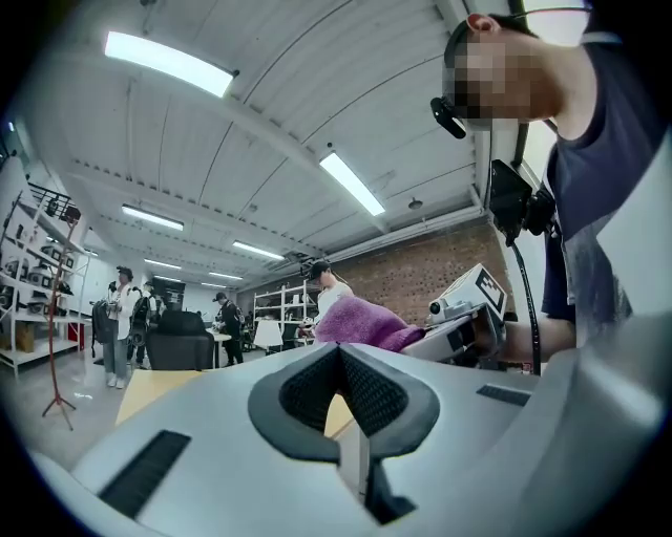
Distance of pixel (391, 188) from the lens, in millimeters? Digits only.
2270
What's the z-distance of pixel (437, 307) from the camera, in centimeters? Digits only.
20
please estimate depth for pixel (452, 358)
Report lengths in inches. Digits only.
5
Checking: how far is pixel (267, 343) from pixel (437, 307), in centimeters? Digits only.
115
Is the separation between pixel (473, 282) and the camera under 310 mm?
Yes.
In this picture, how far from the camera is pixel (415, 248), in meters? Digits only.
2.99
